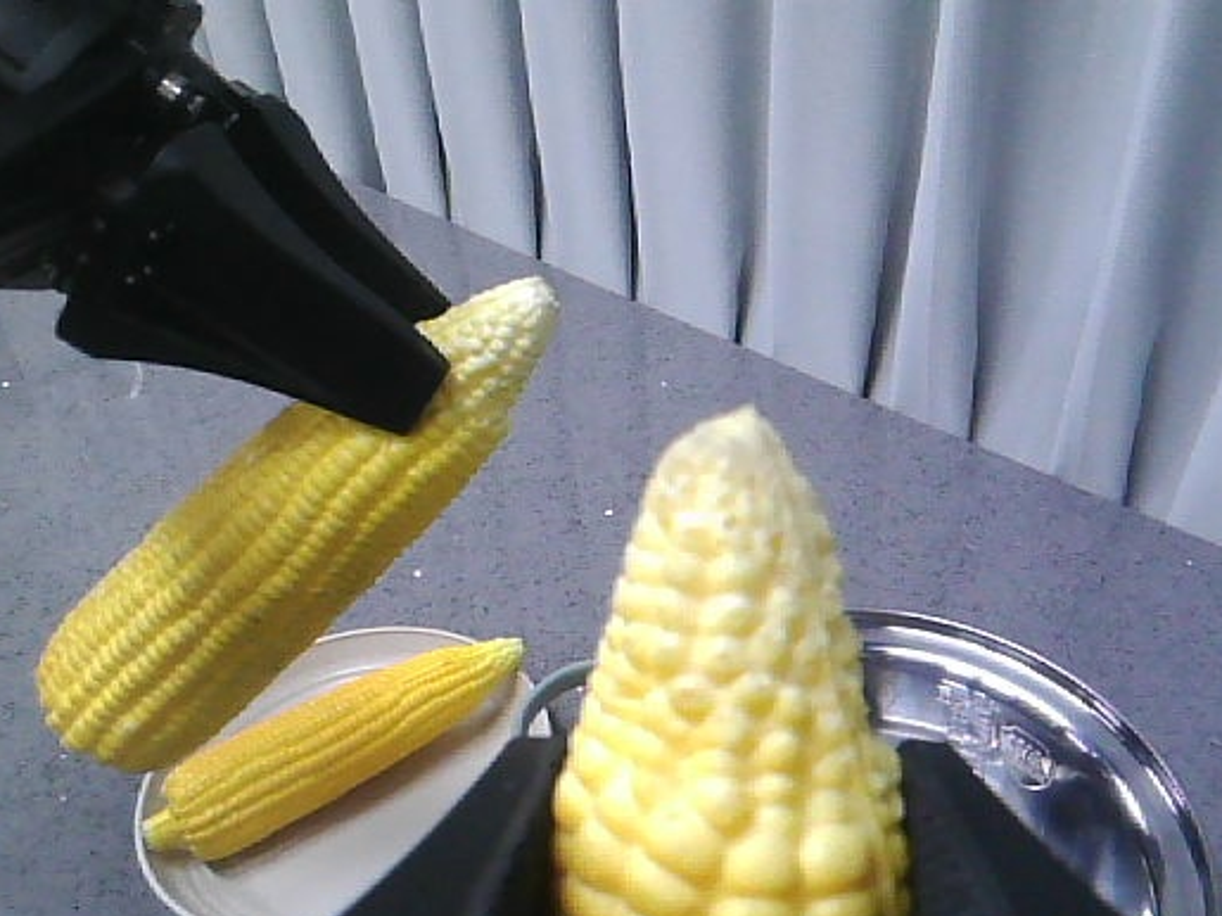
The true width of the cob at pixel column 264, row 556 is 47 millimeters.
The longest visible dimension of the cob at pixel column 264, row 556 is 171 millimeters.
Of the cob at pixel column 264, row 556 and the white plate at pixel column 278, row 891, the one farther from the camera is the white plate.
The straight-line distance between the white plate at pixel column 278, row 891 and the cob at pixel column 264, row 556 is 289 millimeters.
